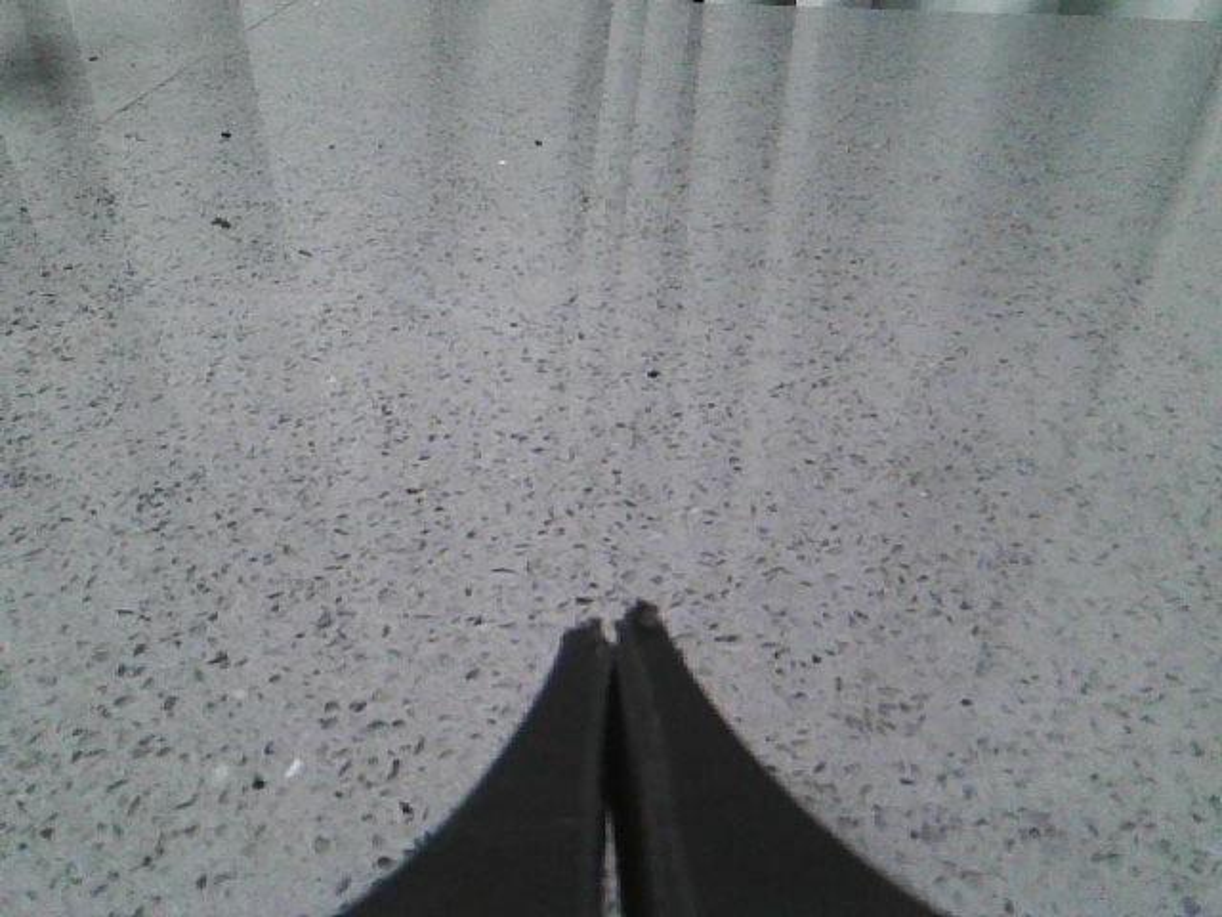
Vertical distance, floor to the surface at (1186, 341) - 0 mm.
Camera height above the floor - 136 mm.
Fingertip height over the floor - 39 mm.
